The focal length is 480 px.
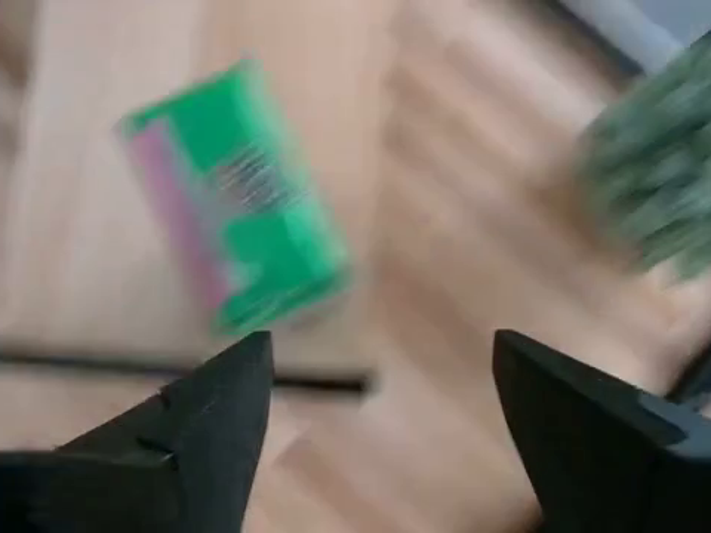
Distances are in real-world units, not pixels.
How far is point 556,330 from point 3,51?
1.755 feet

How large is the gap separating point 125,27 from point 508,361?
0.274 metres

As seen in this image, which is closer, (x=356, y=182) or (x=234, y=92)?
(x=234, y=92)

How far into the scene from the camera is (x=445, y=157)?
412mm

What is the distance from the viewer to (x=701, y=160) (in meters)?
0.280

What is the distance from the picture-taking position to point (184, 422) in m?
0.063

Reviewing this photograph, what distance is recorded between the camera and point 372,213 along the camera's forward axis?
0.843ft

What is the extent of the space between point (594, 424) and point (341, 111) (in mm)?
221

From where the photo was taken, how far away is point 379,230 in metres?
0.404

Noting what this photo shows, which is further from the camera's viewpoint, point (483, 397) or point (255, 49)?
point (483, 397)

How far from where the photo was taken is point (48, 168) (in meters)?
0.253

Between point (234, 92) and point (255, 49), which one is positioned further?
point (255, 49)

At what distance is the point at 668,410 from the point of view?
0.226 feet

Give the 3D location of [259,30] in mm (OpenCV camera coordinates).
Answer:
(-53, -130, 262)

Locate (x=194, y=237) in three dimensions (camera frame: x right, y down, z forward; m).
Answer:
(-0.043, -0.008, 0.128)

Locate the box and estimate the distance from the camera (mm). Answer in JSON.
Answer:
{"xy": [236, 200], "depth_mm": 130}

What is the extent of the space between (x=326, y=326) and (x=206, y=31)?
0.175 meters

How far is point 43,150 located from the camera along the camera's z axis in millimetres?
253
